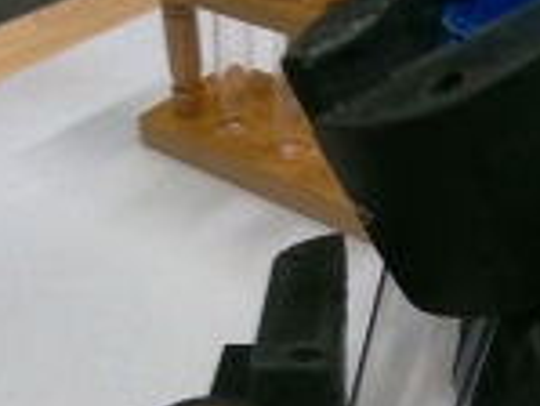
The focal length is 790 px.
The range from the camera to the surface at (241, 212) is 33.1 cm.
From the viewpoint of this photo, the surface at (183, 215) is 33.1 cm away.
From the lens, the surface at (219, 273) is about 30.0 cm away.
